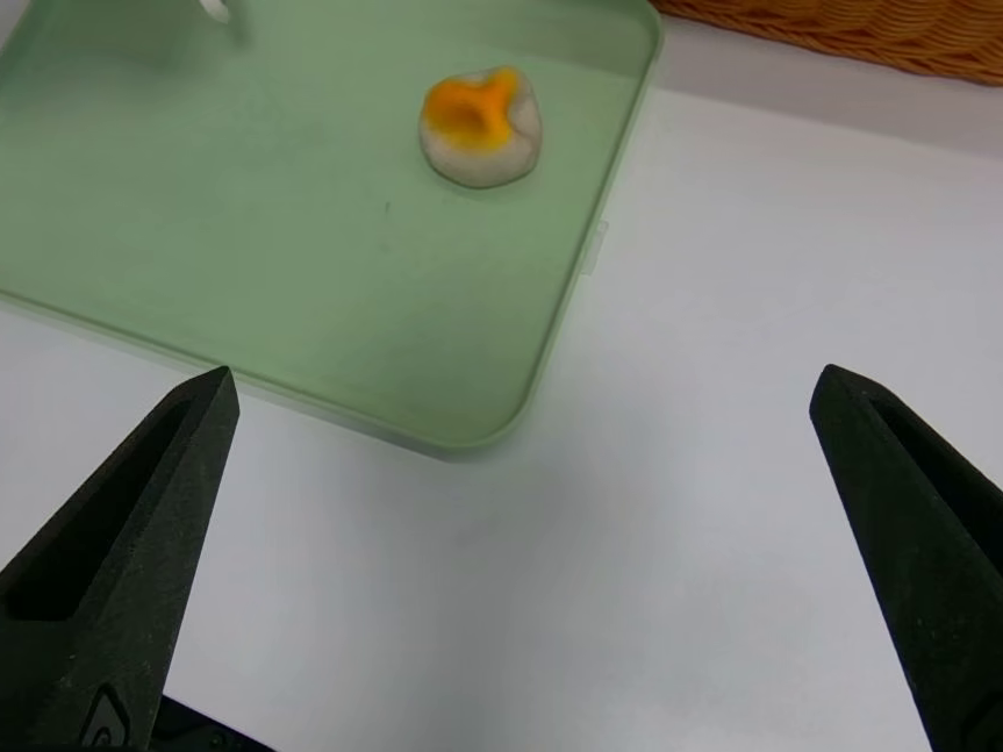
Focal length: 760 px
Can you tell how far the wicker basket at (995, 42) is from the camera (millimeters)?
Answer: It's about 334 mm away.
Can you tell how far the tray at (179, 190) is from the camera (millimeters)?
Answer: It's about 416 mm away.
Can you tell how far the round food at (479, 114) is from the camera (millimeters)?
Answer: It's about 350 mm away.
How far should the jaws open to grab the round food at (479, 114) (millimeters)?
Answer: Around 59 mm across.
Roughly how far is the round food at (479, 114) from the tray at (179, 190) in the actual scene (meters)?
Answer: About 0.177 m.
